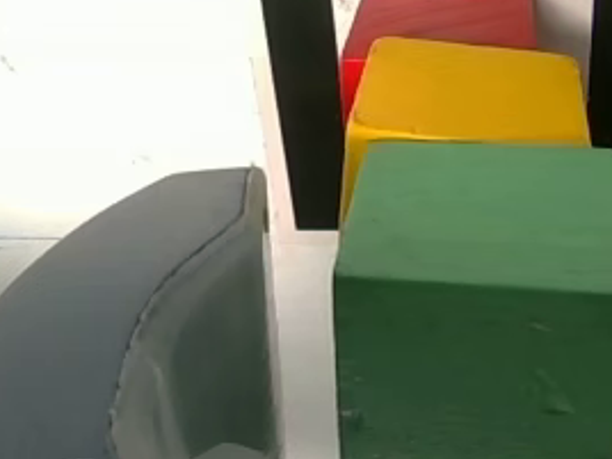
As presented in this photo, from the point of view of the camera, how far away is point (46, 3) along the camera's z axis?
237 millimetres

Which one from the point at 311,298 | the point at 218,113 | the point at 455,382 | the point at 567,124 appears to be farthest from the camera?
the point at 311,298

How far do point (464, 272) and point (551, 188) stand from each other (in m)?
0.02

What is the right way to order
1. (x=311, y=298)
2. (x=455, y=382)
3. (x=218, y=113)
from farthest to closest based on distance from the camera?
(x=311, y=298)
(x=218, y=113)
(x=455, y=382)

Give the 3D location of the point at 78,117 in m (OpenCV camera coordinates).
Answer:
(-0.066, -0.032, 0.255)

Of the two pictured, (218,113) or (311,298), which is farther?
(311,298)

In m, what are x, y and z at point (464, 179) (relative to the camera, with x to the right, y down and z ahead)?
(0.023, -0.007, 0.131)

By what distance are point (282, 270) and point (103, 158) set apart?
0.06 meters

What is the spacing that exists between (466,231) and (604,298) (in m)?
0.02

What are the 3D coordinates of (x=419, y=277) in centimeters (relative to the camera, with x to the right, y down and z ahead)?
(1.4, 0.6, 11.4)

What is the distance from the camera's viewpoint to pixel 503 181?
13.0 centimetres

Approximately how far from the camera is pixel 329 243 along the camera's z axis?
263 millimetres

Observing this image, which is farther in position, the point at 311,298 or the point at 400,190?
the point at 311,298

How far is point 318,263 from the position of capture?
26.9cm

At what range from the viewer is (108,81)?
0.25 m

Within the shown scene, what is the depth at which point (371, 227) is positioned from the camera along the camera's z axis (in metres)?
0.12

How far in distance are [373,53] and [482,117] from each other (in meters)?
0.03

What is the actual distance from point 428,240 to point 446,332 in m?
0.01

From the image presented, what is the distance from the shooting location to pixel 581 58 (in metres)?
0.22

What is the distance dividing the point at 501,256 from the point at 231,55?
13.7cm

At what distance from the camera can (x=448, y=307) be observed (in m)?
0.11

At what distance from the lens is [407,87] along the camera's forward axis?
165 millimetres
